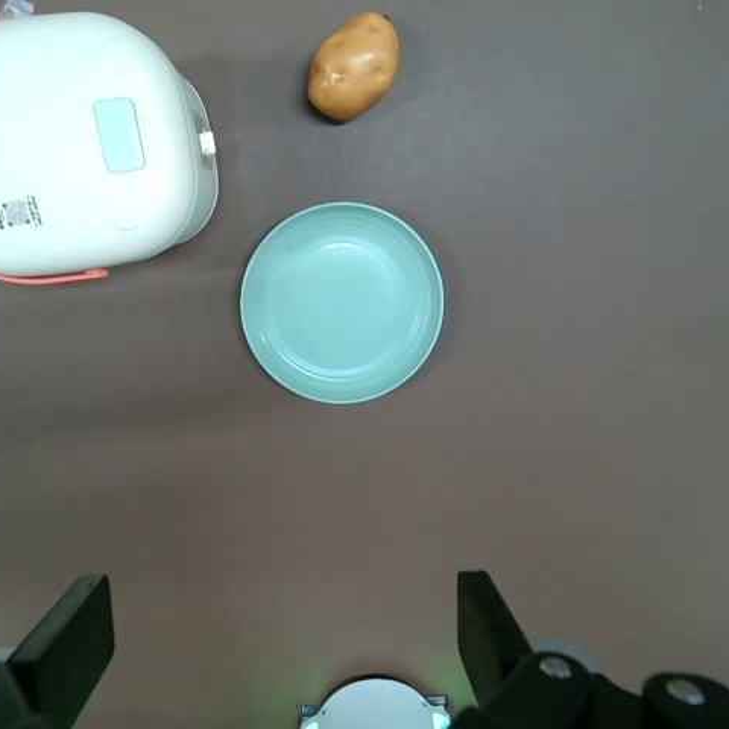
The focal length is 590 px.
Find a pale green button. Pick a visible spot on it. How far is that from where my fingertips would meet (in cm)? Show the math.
Where the fingertips would meet: pixel (290, 566), depth ≈ 15.5 cm
Pale green button: pixel (116, 117), depth ≈ 37.3 cm
Ahead = object depth − fingertip depth = 37.3 − 15.5 = 21.8 cm
Right of the fingertips ≈ -12.6 cm
Down from the fingertips ≈ -21.3 cm
Distance = √(ahead² + right² + down²) = √(21.8² + (-12.6)² + (-21.3)²) = 33.0 cm
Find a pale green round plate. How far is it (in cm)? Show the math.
Pixel: (342, 302)
Edges: (240, 302), (442, 302)
Size in pixels = 442 − 240 = 202 px
Physical size ≈ 19.8 cm
Depth = focal length × physical size / size in pixels = 590 × 19.8 / 202 = 57.8 cm
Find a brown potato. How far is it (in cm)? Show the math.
Pixel: (356, 64)
Edges: (315, 107), (394, 27)
Size in pixels = √((394 − 315)² + (107 − 27)²) = 112 px
Physical size ≈ 9.1 cm
Depth = focal length × physical size / size in pixels = 590 × 9.1 / 112 = 47.9 cm
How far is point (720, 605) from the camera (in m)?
0.68
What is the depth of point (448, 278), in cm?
58.6
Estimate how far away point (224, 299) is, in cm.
59.0
